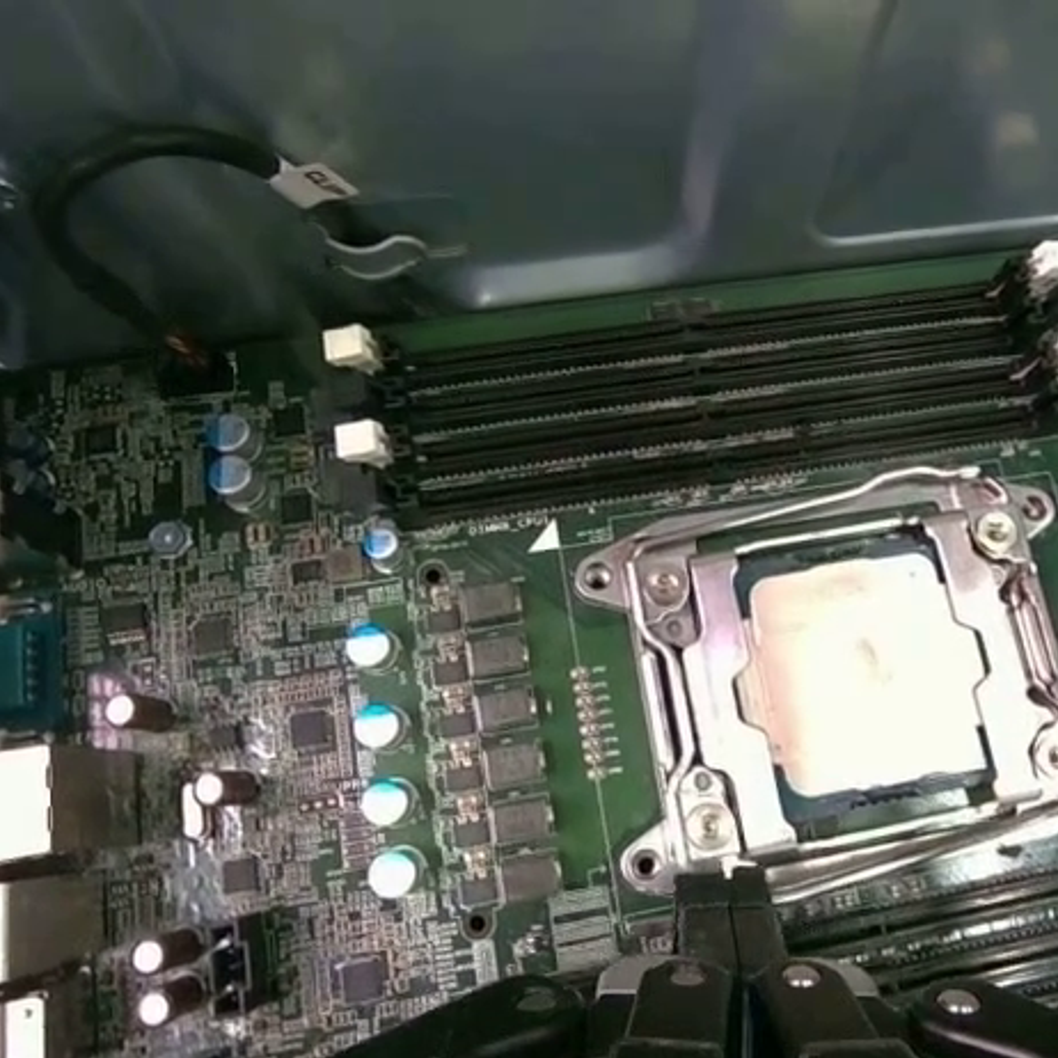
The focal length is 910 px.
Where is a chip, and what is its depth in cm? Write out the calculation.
Location: (498, 653)
Endpoints: (467, 659), (524, 653)
Span in pixels = √((524 − 467)² + (659 − 653)²) = 57 px
Actual span ≈ 1.1 cm
Distance = focal length × actual span / span in pixels = 910 × 1.1 / 57 = 17.6 cm
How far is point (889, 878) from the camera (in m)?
0.17
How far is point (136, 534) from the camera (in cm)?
17.8
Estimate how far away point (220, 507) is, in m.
0.18
